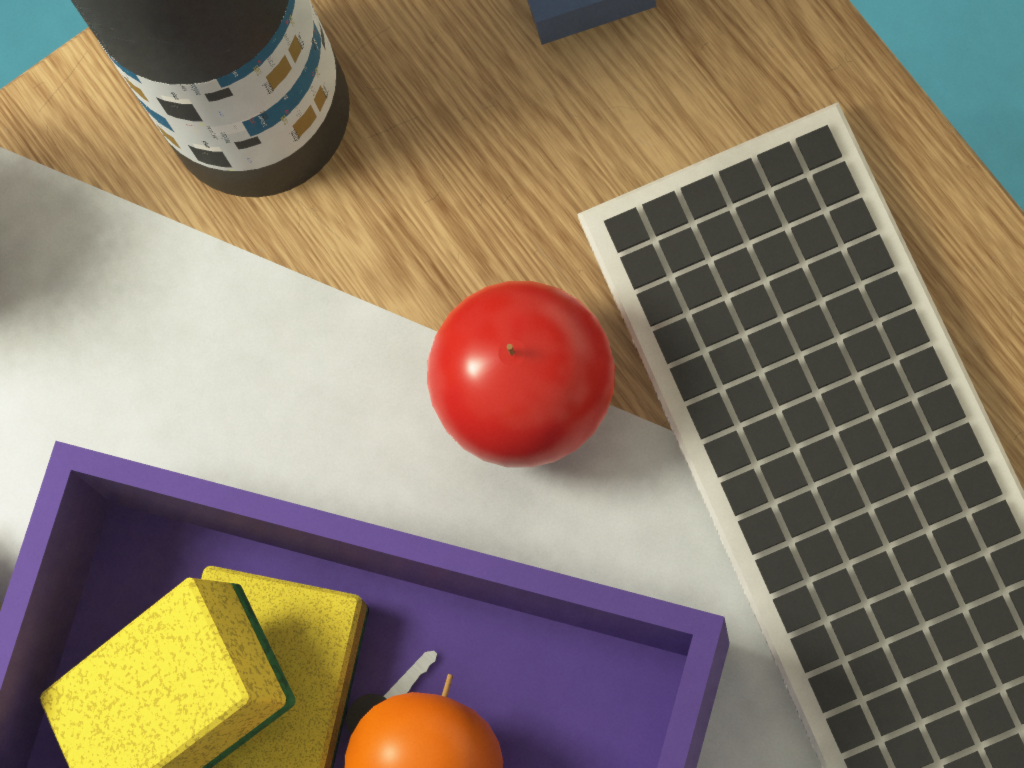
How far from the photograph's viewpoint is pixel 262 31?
116.7 centimetres

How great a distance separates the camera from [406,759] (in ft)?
3.888

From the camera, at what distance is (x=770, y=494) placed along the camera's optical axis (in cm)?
125.4

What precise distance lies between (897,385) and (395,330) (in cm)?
23.1

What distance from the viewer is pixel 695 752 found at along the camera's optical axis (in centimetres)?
121.2

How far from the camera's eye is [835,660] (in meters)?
1.233

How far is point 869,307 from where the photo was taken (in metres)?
1.269

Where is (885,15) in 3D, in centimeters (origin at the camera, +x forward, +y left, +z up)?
(218.0, -28.8, 28.4)

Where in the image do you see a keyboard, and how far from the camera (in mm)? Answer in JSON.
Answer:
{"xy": [832, 444], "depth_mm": 1253}

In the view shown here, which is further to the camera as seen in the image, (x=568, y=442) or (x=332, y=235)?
(x=332, y=235)

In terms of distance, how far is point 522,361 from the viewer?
1.215m

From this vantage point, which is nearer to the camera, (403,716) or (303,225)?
(403,716)

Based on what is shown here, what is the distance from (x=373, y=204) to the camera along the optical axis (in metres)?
1.321

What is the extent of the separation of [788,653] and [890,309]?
0.161 metres

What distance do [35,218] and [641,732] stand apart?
14.79 inches

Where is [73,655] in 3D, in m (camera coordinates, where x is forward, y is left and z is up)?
(1.280, 0.198, -0.123)

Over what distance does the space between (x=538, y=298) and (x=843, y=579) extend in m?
0.181
